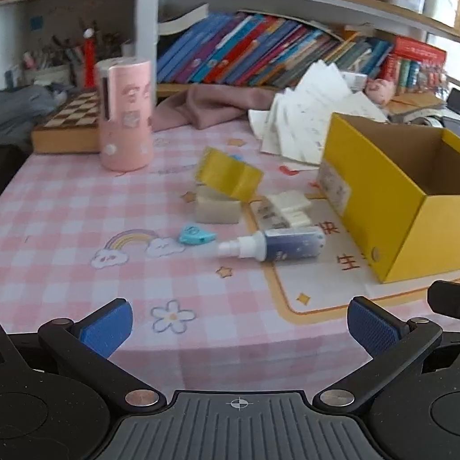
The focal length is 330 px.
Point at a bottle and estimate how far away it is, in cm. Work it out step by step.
Position in the image: (305, 242)
Edges: (218, 250), (325, 240)
Size in pixels = sqrt((325 - 218)**2 + (250 - 240)**2) = 107 px
Real size ~ 11.6 cm
Depth = focal length * real size / size in pixels = 330 * 11.6 / 107 = 35.8 cm
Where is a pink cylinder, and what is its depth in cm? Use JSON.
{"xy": [124, 79], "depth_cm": 40.2}
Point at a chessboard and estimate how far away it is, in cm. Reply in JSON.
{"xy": [70, 131], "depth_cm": 49.7}
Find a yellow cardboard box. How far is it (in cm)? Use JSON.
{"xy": [423, 203], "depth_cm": 27.6}
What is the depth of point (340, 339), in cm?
29.4
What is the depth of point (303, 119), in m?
0.676
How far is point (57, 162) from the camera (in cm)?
49.5
